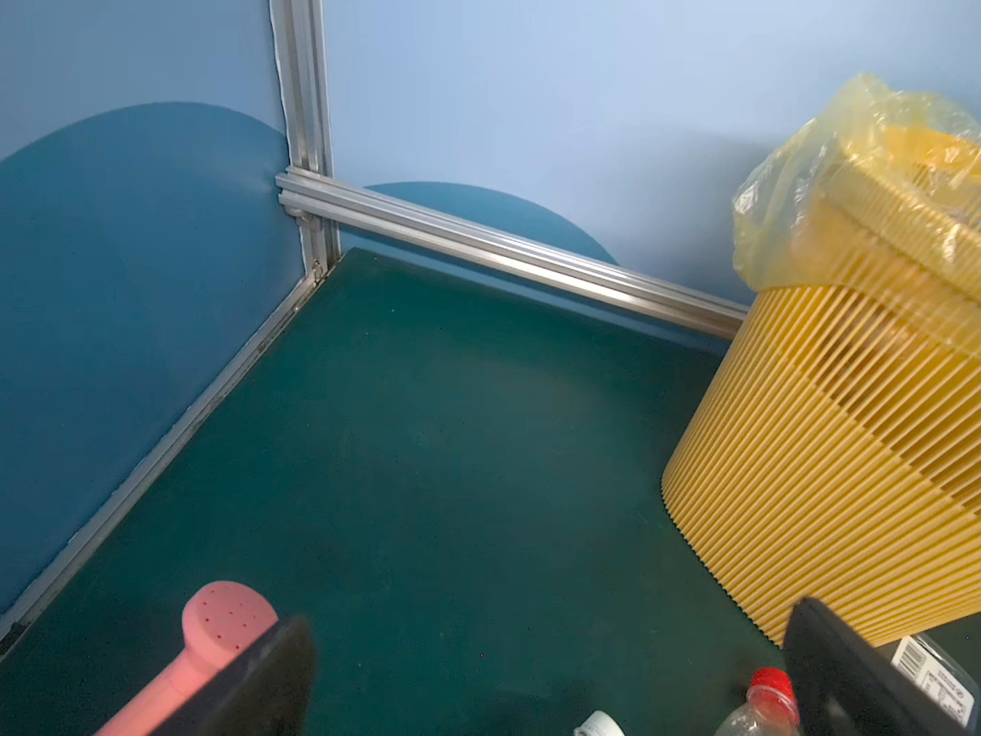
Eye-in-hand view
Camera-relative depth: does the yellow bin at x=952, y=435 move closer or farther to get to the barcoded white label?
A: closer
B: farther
B: farther
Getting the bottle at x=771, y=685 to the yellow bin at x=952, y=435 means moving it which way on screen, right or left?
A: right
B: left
A: right
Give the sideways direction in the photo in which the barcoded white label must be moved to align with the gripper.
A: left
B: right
A: left
